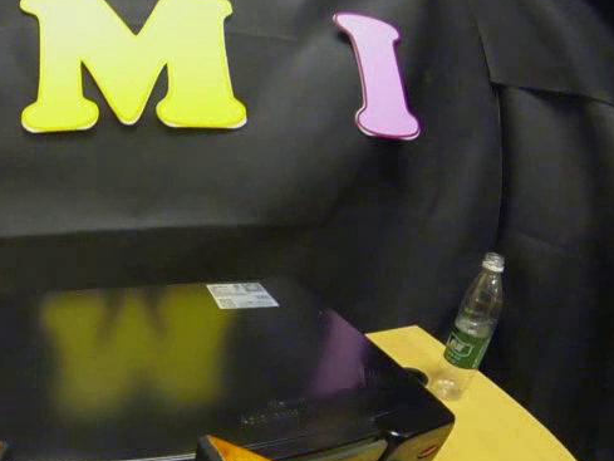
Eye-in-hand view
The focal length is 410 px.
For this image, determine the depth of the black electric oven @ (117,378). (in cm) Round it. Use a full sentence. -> The distance from the camera to the black electric oven @ (117,378) is 16 cm.
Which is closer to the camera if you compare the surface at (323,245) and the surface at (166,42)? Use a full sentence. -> Of the surface at (323,245) and the surface at (166,42), nearest the camera position is the surface at (166,42).
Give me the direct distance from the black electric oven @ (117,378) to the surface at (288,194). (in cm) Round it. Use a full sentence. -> Measured in 3D, the distance from the black electric oven @ (117,378) to the surface at (288,194) is 48 cm.
